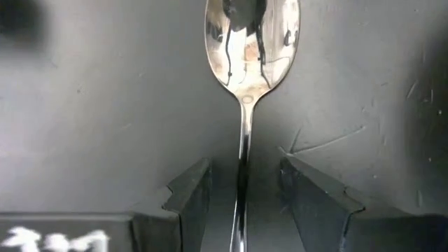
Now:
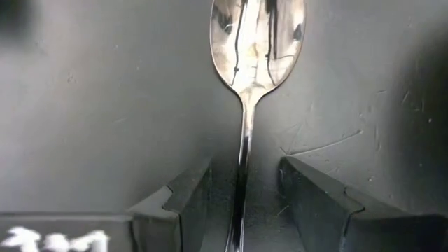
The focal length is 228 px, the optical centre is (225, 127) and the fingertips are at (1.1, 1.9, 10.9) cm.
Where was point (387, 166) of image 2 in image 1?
[392, 162]
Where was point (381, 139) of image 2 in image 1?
[386, 133]
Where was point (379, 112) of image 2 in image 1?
[382, 106]
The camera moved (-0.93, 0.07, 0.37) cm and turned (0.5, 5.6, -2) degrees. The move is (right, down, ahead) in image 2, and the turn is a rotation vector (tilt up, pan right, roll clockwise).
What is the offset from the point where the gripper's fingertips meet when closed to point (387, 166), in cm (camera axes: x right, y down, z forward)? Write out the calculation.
In image 1: (392, 162)
Lens distortion: small
Corrected for the turn = (392, 162) rotated by (-0.5, -5.6, 2) degrees = (359, 167)
Parallax in x = 359 - 387 = -28 px
Pixels from centre = 359 - 225 = 134 px
Depth = (focal length * move right - pixels from centre * move ahead) / parallax = (228 * (-0.93) - 134 * 0.37) / (-28) = (-212.04 - 49.58) / (-28) = -261.62 / (-28) = 9.3 cm
Right of the camera = (x - centre x) * depth / focal length = (387 - 225) * 9.3 / 228 = 6.6 cm
Down from the camera = (y - centre y) * depth / focal length = (166 - 127) * 9.3 / 228 = 1.6 cm
Offset = (right, down, depth) - fingertips = (6.6, 1.6, 9.3) - (1.1, 1.9, 10.9) = (5.5, -0.3, -1.6) cm
Between the fingers? no
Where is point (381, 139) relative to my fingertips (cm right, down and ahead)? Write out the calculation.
In image 1: (386, 133)
Lens distortion: small
Corrected for the turn = (386, 133) rotated by (-0.5, -5.6, 2) degrees = (354, 139)
Parallax in x = 354 - 381 = -27 px
Pixels from centre = 354 - 225 = 129 px
Depth = (focal length * move right - pixels from centre * move ahead) / parallax = (228 * (-0.93) - 129 * 0.37) / (-27) = (-212.04 - 47.73) / (-27) = -259.77 / (-27) = 9.6 cm
Right of the camera = (x - centre x) * depth / focal length = (381 - 225) * 9.6 / 228 = 6.6 cm
Down from the camera = (y - centre y) * depth / focal length = (139 - 127) * 9.6 / 228 = 0.5 cm
Offset = (right, down, depth) - fingertips = (6.6, 0.5, 9.6) - (1.1, 1.9, 10.9) = (5.5, -1.4, -1.3) cm
Between the fingers? no
